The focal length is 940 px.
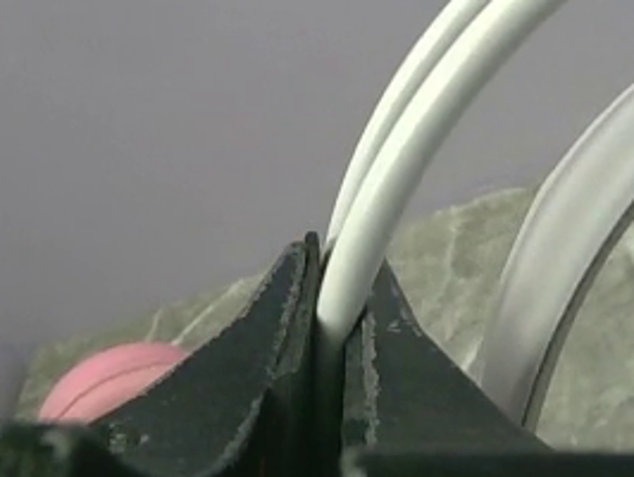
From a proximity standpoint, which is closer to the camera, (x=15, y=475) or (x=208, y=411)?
(x=15, y=475)

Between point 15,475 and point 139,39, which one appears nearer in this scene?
point 15,475

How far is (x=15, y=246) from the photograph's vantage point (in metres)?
0.655

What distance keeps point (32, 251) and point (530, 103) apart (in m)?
0.353

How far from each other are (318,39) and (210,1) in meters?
0.062

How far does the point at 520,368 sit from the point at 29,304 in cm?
61.9

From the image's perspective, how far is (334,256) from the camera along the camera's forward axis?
0.112 meters

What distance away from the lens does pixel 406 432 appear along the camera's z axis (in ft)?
0.253

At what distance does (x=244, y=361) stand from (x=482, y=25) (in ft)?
0.157

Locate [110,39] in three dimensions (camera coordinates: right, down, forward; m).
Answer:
(-0.114, -0.111, 0.521)

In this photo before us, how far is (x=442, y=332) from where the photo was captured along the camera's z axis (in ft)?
1.723

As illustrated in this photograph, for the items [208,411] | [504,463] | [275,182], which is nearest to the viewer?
[504,463]

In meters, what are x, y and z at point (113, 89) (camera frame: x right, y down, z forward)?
(-0.118, -0.087, 0.548)

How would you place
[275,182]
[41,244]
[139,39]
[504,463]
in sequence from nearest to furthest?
1. [504,463]
2. [139,39]
3. [275,182]
4. [41,244]

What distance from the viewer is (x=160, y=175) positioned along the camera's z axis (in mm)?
596

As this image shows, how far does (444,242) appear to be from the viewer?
569 millimetres

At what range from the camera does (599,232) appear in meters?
0.127

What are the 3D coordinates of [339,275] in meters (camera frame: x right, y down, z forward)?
(0.003, 0.004, 0.112)

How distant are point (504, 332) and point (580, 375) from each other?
0.348 meters

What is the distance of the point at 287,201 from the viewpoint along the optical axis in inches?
23.84

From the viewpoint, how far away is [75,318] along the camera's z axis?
70.7 centimetres

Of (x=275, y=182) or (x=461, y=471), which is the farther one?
(x=275, y=182)

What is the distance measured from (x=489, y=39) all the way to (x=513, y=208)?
0.460 m
